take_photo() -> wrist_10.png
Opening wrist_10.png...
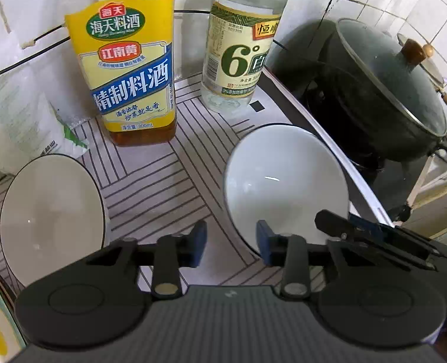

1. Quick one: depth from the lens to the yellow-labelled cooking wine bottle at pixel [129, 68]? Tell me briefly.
That's 13.3 centimetres.
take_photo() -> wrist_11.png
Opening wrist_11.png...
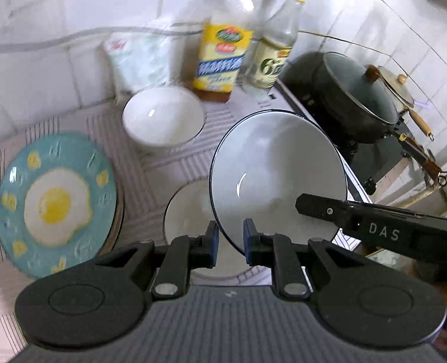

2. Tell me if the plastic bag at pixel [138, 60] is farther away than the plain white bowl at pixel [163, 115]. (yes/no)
no
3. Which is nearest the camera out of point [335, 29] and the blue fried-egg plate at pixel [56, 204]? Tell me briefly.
That's the blue fried-egg plate at pixel [56, 204].
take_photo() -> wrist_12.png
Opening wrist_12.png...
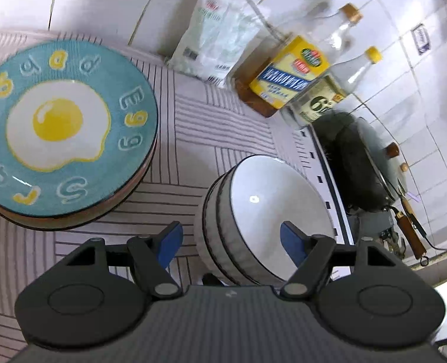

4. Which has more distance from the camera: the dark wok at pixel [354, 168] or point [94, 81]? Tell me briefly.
The dark wok at pixel [354, 168] is further.
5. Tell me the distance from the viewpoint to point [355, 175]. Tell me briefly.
46.3 centimetres, roughly.
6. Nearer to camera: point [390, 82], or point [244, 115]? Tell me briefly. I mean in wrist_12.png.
Point [244, 115], I think.
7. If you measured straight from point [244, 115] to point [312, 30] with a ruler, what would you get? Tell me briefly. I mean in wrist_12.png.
approx 19.1 centimetres
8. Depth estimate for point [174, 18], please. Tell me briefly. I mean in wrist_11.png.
That's 28.2 centimetres.
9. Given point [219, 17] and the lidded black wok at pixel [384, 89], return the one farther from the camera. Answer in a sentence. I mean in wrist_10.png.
The more distant is the lidded black wok at pixel [384, 89].
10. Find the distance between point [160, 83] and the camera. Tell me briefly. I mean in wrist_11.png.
Maybe 33.0 centimetres.
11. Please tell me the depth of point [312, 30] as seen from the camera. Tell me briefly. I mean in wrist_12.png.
26.8 centimetres or so.
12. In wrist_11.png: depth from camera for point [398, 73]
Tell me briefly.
About 71.7 centimetres from the camera.
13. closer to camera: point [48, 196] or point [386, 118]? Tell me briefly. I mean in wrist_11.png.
The nearer one is point [48, 196].
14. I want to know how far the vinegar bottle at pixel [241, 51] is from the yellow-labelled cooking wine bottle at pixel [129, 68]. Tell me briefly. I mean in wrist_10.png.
About 10.1 centimetres apart.
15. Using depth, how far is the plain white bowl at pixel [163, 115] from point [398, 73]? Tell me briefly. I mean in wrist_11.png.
I get 110.5 centimetres.
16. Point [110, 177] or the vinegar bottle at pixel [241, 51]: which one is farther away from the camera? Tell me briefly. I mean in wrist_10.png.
Point [110, 177] lies farther out.
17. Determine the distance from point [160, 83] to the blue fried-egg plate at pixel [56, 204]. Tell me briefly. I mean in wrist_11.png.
About 25.0 centimetres.
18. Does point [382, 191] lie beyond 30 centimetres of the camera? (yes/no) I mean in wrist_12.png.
yes
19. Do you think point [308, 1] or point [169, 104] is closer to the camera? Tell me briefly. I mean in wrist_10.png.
Going with point [169, 104].
